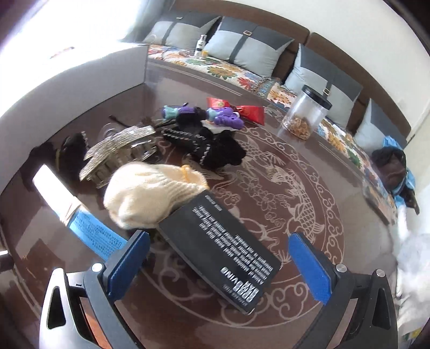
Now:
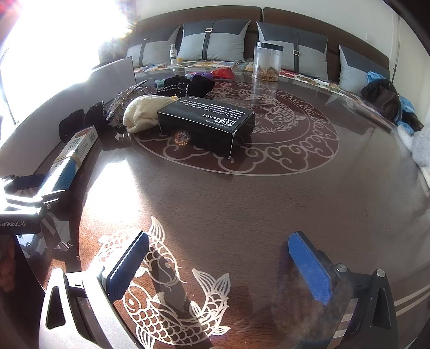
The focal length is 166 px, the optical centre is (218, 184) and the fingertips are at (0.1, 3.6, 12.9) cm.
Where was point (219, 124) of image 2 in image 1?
[238, 296]
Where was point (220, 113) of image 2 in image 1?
[244, 268]
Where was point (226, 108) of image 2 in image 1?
[253, 253]
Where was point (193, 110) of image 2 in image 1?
[210, 250]
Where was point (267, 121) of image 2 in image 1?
[287, 238]
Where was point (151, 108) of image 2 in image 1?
[148, 208]
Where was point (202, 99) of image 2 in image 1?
[227, 214]
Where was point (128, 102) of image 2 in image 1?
[115, 160]
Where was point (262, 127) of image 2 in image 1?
[279, 251]
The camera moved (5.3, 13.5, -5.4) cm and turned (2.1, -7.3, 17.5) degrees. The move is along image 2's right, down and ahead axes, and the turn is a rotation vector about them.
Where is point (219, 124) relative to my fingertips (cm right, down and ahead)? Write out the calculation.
Match in image 1: (238, 296)
Lens distortion: too large to triangulate
Estimated depth ≈ 15.1 cm
Right of the camera ≈ 0.1 cm
Down from the camera ≈ -5.7 cm
Offset = (right, down, depth) − fingertips = (0.1, -5.7, 15.1) − (0.1, 3.6, 12.9) = (0.0, -9.3, 2.2) cm
Between the fingers? no
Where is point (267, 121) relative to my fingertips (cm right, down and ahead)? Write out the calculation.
Match in image 1: (287, 238)
Lens distortion: too large to triangulate
Estimated depth ≈ 22.6 cm
Right of the camera ≈ 7.4 cm
Down from the camera ≈ -9.4 cm
Offset = (right, down, depth) − fingertips = (7.4, -9.4, 22.6) − (0.1, 3.6, 12.9) = (7.3, -13.0, 9.7) cm
Between the fingers? no
